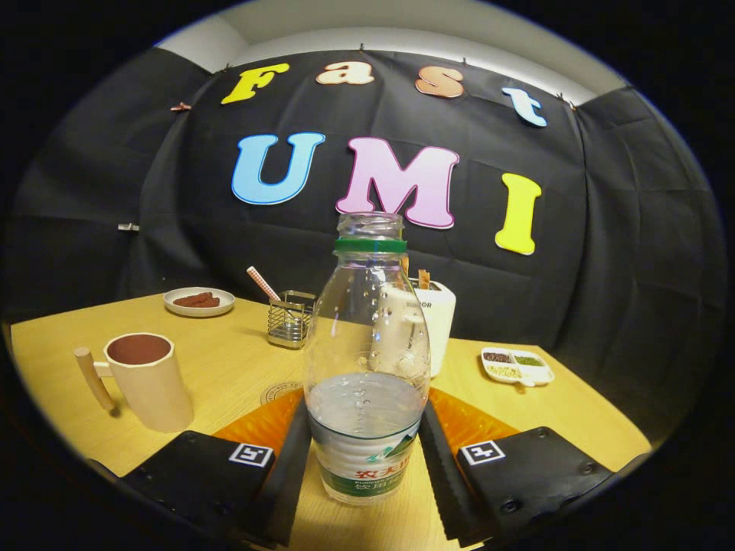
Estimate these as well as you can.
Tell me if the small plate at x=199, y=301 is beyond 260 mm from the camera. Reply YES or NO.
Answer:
YES
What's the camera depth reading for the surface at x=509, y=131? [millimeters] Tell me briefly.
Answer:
644 mm, roughly.
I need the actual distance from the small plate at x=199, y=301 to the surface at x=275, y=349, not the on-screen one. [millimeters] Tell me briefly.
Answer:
Somewhere around 337 mm.
